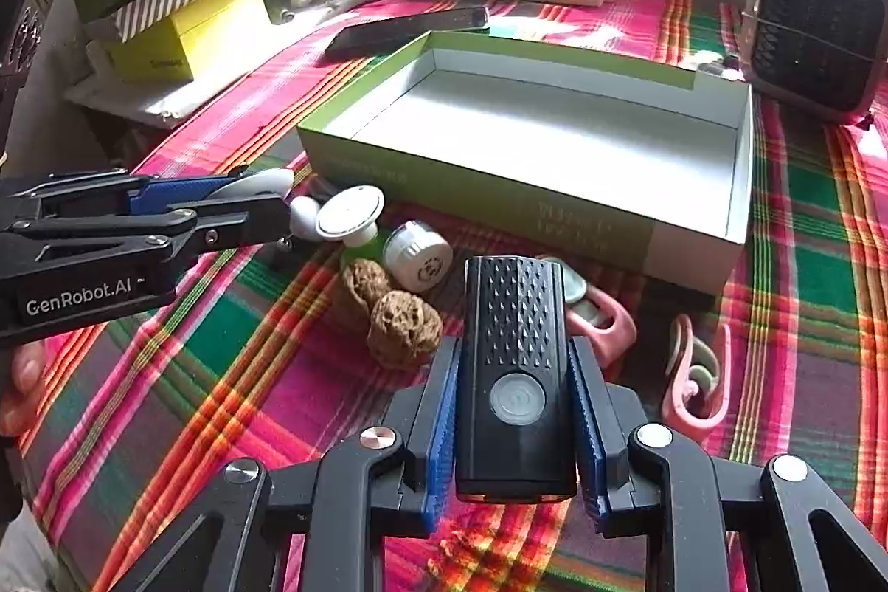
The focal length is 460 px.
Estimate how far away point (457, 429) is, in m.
0.094
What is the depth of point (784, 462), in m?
0.065
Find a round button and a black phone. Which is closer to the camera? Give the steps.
Round button: pixel (518, 398), depth: about 9.9 cm
Black phone: pixel (366, 38), depth: about 39.7 cm
Comparison: 9.9 < 39.7
Closer: round button
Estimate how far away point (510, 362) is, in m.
0.105
